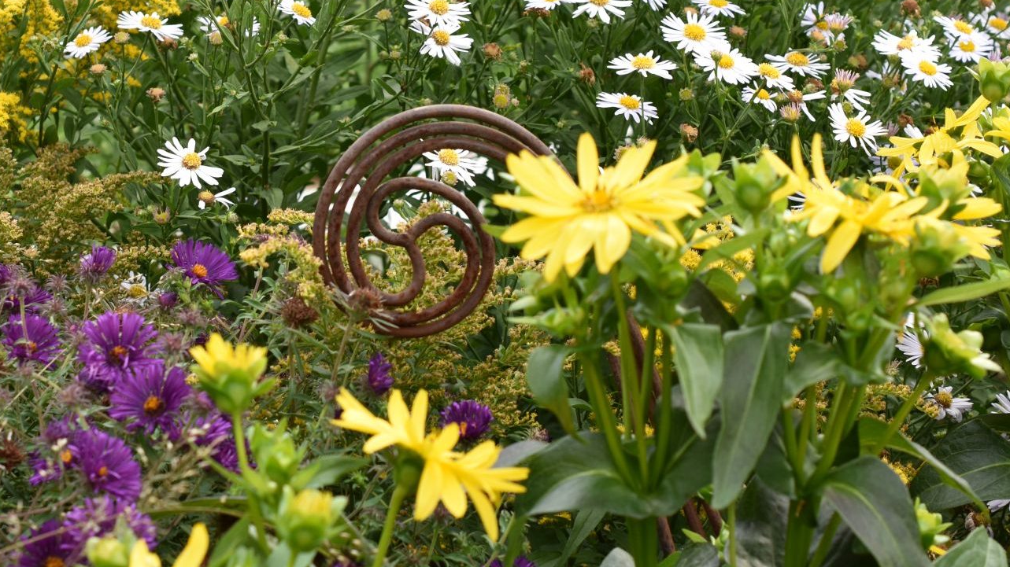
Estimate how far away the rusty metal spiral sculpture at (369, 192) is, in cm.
139.0
